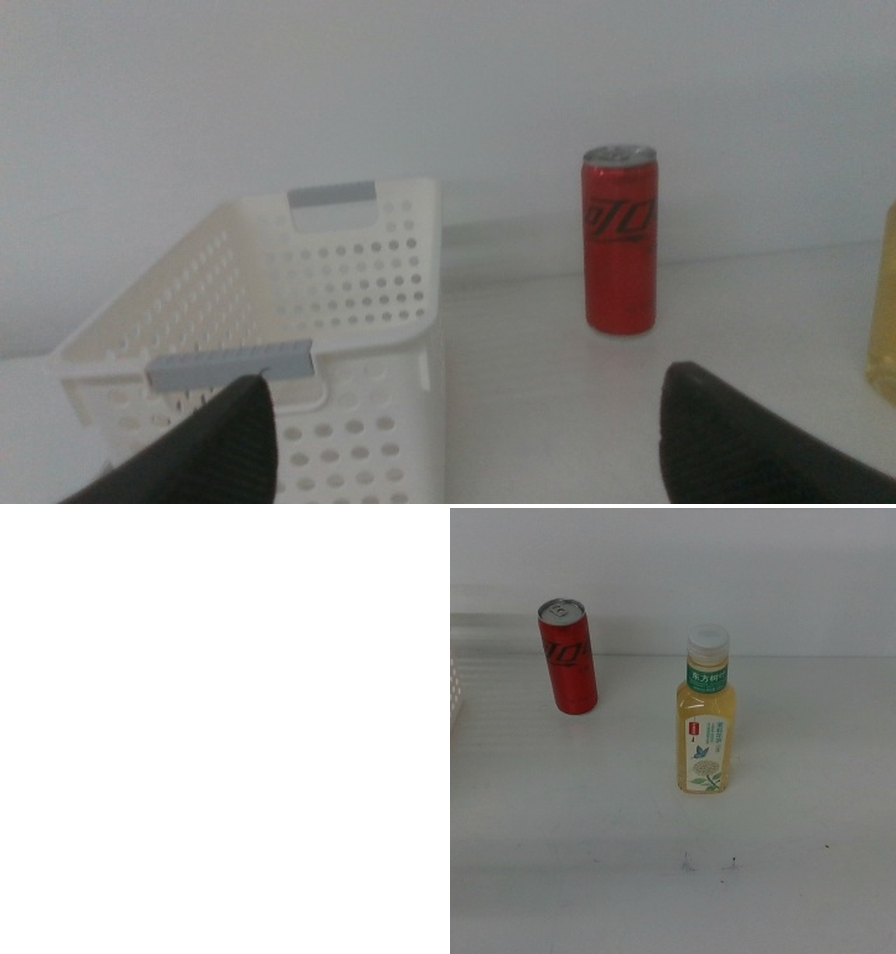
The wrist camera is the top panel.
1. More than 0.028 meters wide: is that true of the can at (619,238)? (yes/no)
Yes
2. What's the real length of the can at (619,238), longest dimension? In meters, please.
0.15 meters
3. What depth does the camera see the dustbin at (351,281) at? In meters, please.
0.54 meters
